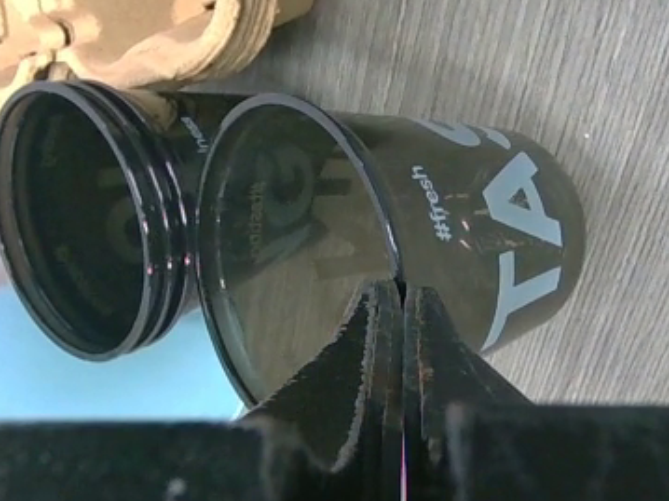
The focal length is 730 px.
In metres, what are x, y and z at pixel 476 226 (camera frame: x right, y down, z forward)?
(0.034, -0.006, 0.172)

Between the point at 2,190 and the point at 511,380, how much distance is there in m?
0.191

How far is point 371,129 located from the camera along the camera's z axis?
168mm

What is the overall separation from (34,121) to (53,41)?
6.6 cm

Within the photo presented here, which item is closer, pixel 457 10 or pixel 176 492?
pixel 176 492

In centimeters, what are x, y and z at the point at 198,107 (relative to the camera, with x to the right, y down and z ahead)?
(-4.5, -4.8, 24.7)

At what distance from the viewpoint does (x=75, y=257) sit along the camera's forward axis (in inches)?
10.98

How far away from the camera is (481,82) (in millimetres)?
246

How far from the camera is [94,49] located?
28.5cm

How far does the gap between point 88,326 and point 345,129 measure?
14.2cm

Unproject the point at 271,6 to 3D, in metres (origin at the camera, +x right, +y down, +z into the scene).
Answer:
(-0.021, -0.080, 0.239)

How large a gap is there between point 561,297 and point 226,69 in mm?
134

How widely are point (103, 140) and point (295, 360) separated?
4.81 inches

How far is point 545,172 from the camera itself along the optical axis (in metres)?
0.214

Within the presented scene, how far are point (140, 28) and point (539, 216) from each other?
0.596 feet

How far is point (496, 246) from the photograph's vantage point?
6.97 inches

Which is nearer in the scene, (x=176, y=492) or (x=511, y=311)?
(x=176, y=492)

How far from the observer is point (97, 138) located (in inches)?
10.81

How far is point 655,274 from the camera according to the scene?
0.223 metres

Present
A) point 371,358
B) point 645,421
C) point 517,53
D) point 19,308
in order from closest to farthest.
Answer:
point 645,421, point 371,358, point 517,53, point 19,308

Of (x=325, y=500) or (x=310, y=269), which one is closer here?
(x=325, y=500)

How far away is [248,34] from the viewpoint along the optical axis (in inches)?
9.42

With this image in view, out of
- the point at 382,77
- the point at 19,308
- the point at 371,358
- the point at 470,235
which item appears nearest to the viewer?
the point at 371,358
